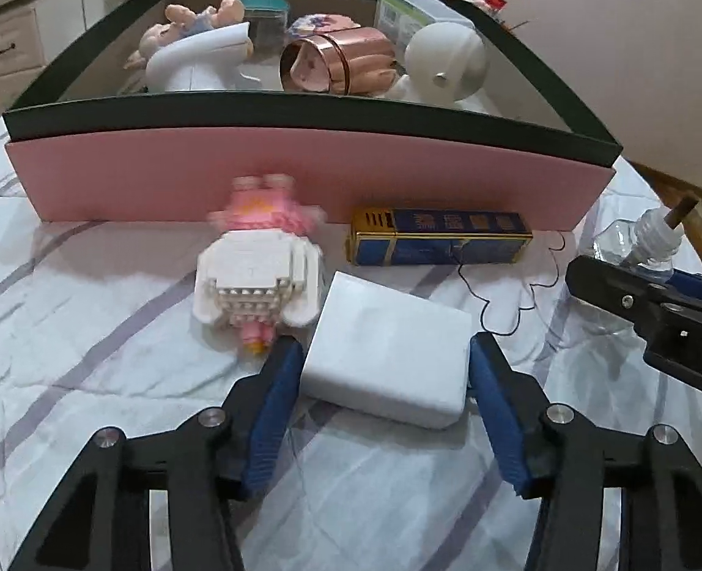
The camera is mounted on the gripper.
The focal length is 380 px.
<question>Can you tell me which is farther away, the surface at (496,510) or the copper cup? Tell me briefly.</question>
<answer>Farther: the copper cup</answer>
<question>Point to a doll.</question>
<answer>(195,20)</answer>
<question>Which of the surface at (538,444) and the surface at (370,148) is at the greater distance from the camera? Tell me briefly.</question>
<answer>Farther: the surface at (370,148)</answer>
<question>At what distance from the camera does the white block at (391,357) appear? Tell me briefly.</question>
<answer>Approximately 109 mm.</answer>
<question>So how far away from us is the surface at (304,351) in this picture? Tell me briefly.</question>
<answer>About 120 mm.</answer>
